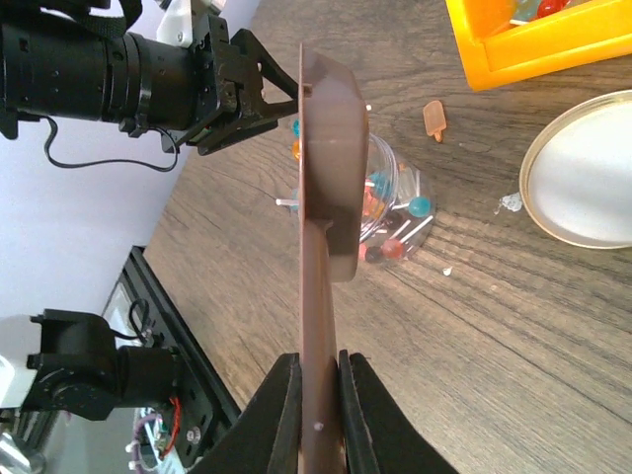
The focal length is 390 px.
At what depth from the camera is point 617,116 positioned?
0.204 meters

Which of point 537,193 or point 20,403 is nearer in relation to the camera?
point 537,193

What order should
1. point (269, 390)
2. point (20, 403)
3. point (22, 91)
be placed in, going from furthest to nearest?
point (20, 403) → point (22, 91) → point (269, 390)

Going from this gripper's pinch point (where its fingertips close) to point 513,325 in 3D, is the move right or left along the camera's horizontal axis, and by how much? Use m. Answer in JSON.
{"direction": "right", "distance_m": 0.110}

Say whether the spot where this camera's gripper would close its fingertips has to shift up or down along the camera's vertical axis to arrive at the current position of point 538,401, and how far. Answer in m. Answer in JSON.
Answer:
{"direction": "down", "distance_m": 0.050}

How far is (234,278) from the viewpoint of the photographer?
42.0 cm

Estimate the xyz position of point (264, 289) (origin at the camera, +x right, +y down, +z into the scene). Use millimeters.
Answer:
(-49, 52, 378)

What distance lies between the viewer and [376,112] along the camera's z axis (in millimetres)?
338

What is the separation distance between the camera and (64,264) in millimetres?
620

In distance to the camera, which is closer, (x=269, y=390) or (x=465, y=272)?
(x=269, y=390)

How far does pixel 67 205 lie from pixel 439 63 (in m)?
0.566

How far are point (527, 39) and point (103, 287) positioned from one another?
2.295 ft

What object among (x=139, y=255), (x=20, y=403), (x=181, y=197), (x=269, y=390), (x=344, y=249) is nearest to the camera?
(x=269, y=390)

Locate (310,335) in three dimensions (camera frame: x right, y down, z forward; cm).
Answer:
(-0.1, 2.3, 9.0)

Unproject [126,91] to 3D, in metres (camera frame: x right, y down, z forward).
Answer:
(-0.114, -0.089, 0.234)

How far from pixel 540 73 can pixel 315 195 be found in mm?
173

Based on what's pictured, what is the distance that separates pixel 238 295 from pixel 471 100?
0.282 meters

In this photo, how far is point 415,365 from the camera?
0.248 meters

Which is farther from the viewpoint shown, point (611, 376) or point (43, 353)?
point (43, 353)

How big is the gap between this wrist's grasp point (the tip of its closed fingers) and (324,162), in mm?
67

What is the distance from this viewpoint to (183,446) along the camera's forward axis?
1.253 feet

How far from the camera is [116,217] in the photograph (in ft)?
2.090

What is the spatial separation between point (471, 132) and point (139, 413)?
1.599 feet

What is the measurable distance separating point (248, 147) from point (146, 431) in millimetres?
367

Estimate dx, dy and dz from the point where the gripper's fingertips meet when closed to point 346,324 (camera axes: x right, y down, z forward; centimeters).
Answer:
(2.3, 3.3, 20.1)

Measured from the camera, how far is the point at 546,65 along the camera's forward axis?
0.695 feet

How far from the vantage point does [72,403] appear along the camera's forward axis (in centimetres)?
34.2
